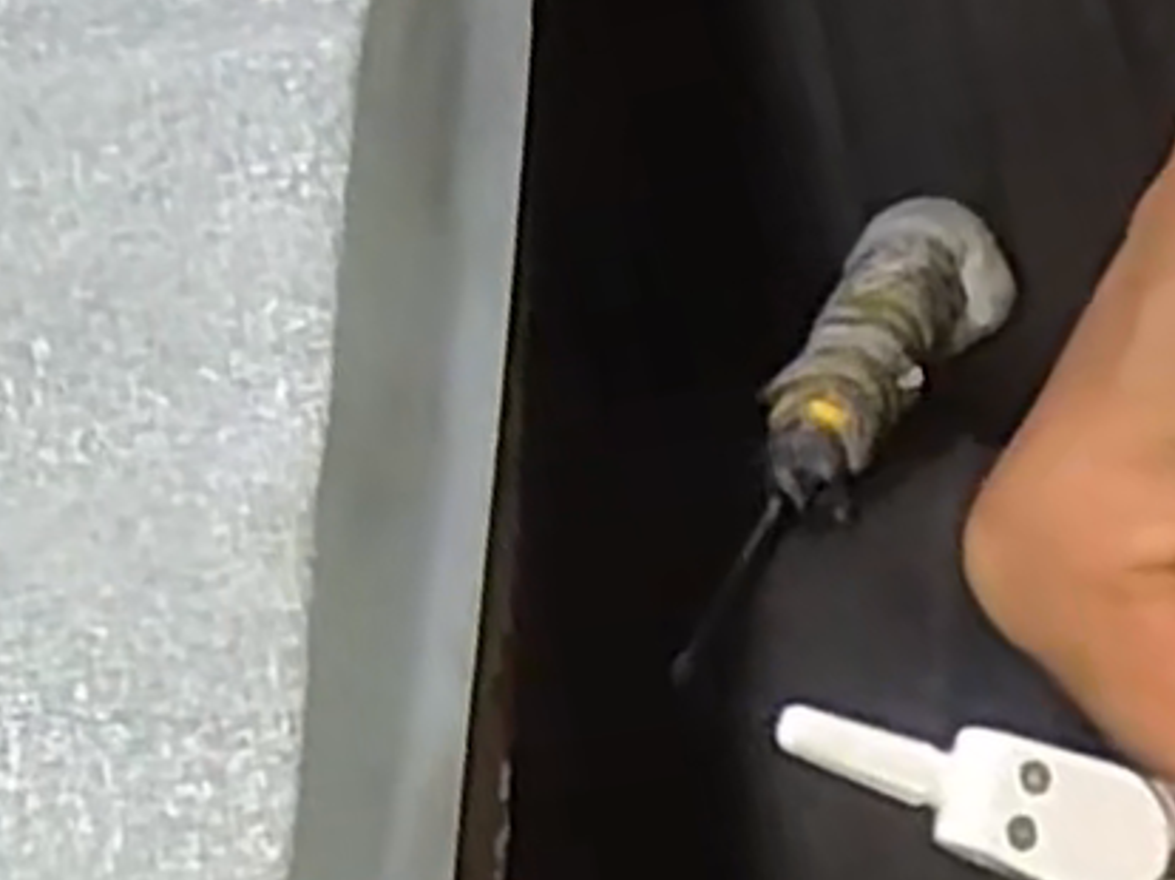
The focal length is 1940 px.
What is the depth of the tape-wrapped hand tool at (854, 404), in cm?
32.4
